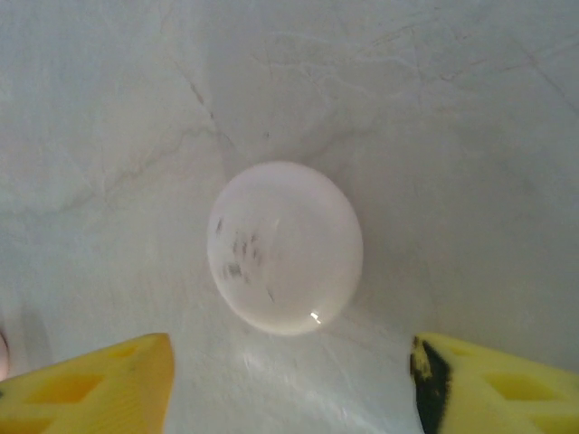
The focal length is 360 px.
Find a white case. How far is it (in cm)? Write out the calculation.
Pixel: (284, 245)
Endpoints: (284, 162), (284, 334)
Apparent size = 334 - 162 = 172 px
Physical size ≈ 4.9 cm
Distance = focal length · physical size / apparent size = 360 · 4.9 / 172 = 10.3 cm
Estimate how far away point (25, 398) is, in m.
0.063
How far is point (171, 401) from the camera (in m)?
0.147
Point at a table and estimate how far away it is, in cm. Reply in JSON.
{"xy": [452, 108], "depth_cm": 9.0}
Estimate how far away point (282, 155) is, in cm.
11.5
